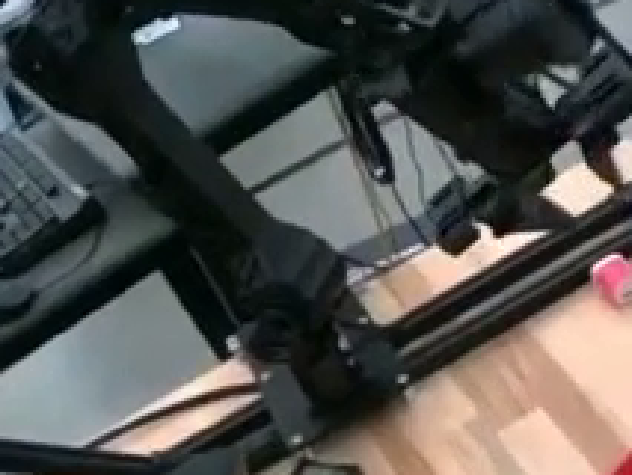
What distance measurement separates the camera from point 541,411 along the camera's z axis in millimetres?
767

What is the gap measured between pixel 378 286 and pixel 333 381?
18.4 cm

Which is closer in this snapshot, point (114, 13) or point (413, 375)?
point (114, 13)

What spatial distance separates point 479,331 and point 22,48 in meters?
0.44

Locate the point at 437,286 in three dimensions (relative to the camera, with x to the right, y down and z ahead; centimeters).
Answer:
(12.5, 5.0, 95.6)

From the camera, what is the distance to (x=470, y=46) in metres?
0.58

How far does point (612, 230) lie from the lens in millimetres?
894

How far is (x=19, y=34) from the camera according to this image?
28.01 inches

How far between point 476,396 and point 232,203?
0.865 feet

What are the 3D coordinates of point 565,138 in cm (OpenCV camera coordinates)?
(17.1, -6.7, 64.7)

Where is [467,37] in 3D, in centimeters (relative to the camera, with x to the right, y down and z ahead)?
(9.2, -11.8, 57.9)

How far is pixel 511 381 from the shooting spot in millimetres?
810

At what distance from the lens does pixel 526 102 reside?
628mm

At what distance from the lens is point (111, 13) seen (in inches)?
27.41

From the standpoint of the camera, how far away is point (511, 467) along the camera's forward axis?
2.401 ft

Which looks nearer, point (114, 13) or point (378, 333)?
point (114, 13)

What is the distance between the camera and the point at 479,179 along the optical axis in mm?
686

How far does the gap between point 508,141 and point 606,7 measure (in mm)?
3064

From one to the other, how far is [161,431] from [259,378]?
0.384 feet

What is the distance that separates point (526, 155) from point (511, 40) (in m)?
0.10
